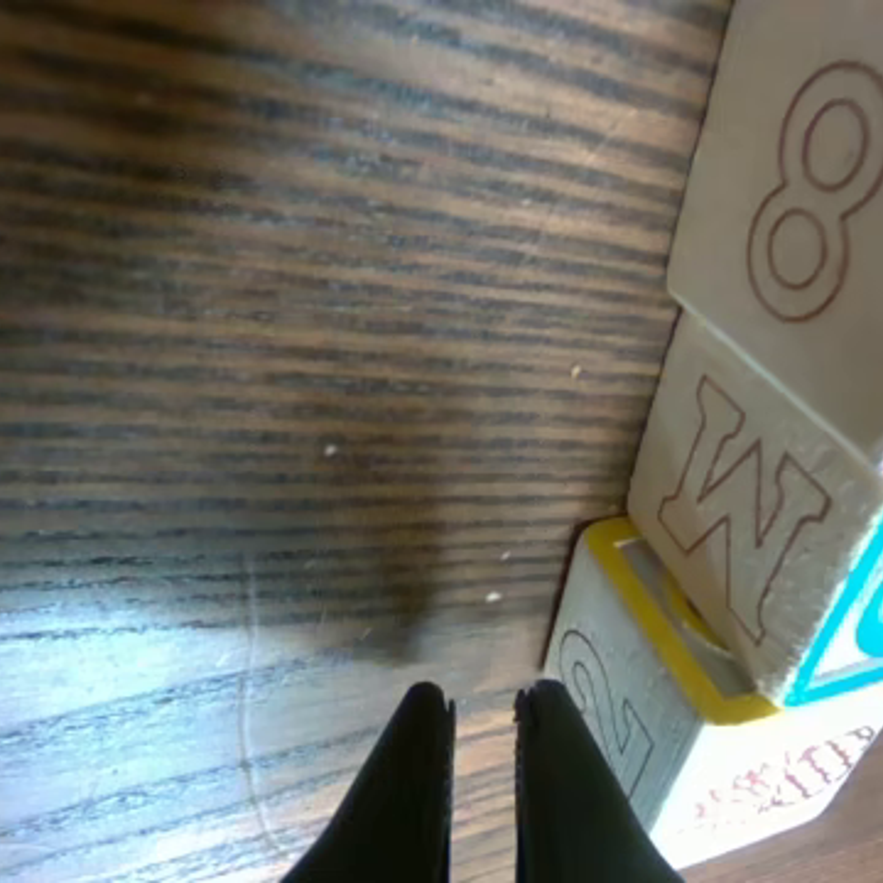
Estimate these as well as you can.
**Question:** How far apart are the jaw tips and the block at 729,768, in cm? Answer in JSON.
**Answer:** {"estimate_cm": 3.0}

